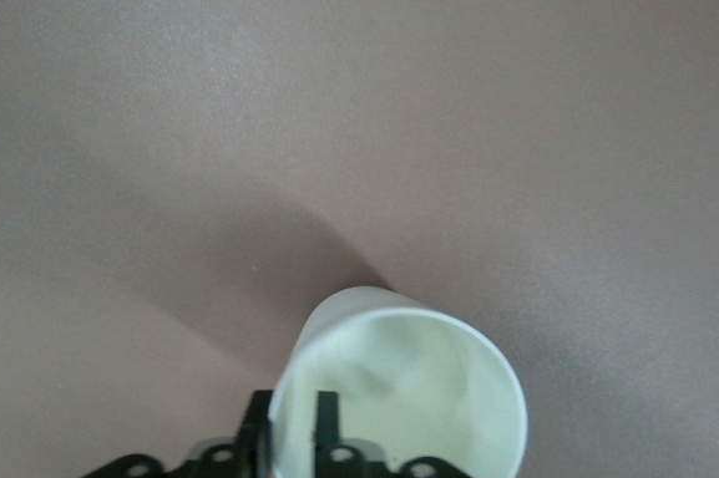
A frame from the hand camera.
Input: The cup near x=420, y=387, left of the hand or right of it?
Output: The answer is right.
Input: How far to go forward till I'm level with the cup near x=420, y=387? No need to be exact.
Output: 0.04 meters.
